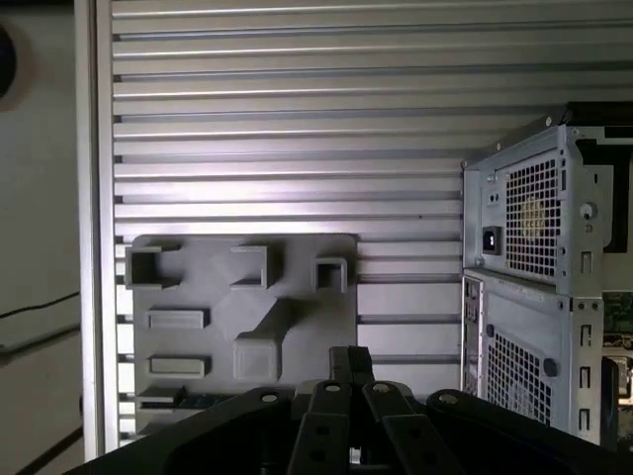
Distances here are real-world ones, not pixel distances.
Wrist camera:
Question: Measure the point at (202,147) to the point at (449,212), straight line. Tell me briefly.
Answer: About 24.5 cm apart.

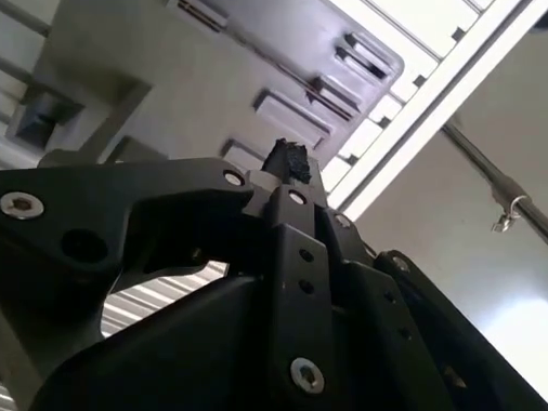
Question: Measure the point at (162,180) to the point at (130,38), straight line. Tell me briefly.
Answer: About 23.0 cm apart.

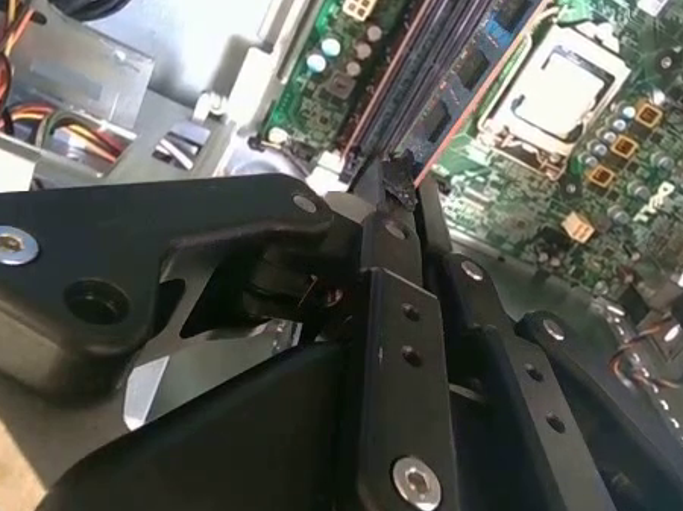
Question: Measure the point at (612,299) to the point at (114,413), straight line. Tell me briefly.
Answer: About 33.1 cm apart.

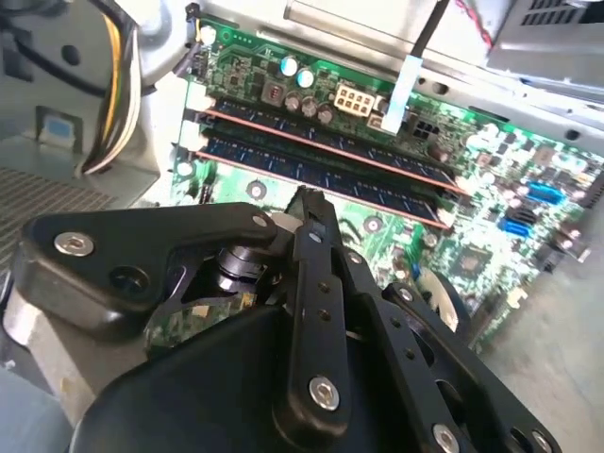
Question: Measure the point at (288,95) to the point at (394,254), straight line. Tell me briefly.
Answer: About 11.9 cm apart.

